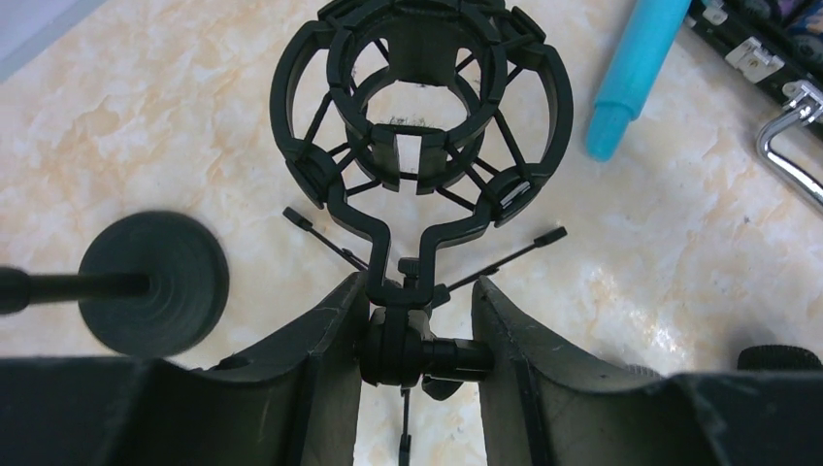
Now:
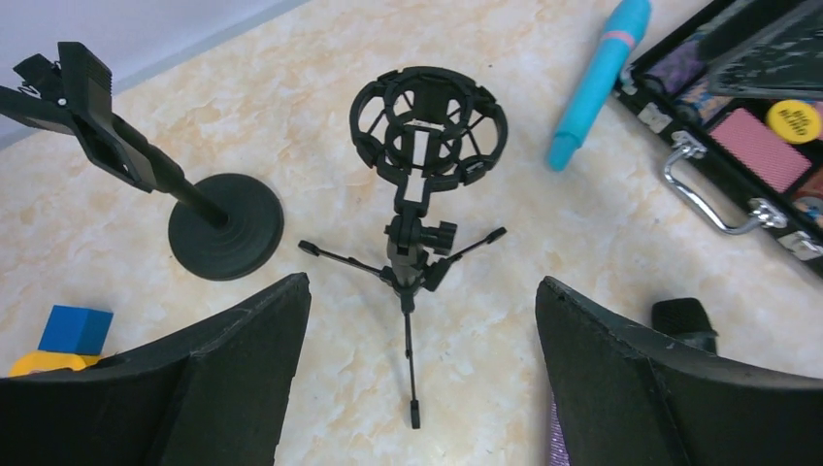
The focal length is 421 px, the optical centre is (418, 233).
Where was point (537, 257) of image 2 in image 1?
[574, 289]
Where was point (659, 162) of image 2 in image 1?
[754, 127]
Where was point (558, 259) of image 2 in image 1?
[603, 289]
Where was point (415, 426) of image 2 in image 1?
out of view
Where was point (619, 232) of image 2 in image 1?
[691, 242]
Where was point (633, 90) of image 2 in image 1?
[721, 17]
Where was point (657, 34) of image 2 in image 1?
out of view
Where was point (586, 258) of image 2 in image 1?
[643, 285]
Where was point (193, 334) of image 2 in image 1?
on the gripper
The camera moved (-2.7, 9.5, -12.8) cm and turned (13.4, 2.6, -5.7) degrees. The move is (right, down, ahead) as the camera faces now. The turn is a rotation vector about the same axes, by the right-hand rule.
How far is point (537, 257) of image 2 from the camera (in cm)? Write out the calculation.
Same point in image 1: (574, 289)
Lens distortion: small
Corrected for the turn = (574, 289) rotated by (-13.4, -2.6, 5.7) degrees = (550, 408)
Disparity in y = 408 - 257 = 151 px
Pixels from centre = 408 - 233 = 175 px
Depth = (focal length · move down - pixels from centre · move ahead) / disparity = (421 · 9.5 - 175 · (-12.8)) / 151 = (3999.5 - (-2240)) / 151 = 6239.5 / 151 = 41.3 cm
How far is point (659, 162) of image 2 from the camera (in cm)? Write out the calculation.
Same point in image 1: (754, 127)
Lens distortion: small
Corrected for the turn = (754, 127) rotated by (-13.4, -2.6, 5.7) degrees = (721, 260)
Disparity in y = 260 - 162 = 98 px
Pixels from centre = 260 - 233 = 27 px
Depth = (focal length · move down - pixels from centre · move ahead) / disparity = (421 · 9.5 - 27 · (-12.8)) / 98 = (3999.5 - (-345.6)) / 98 = 4345.1 / 98 = 44.3 cm
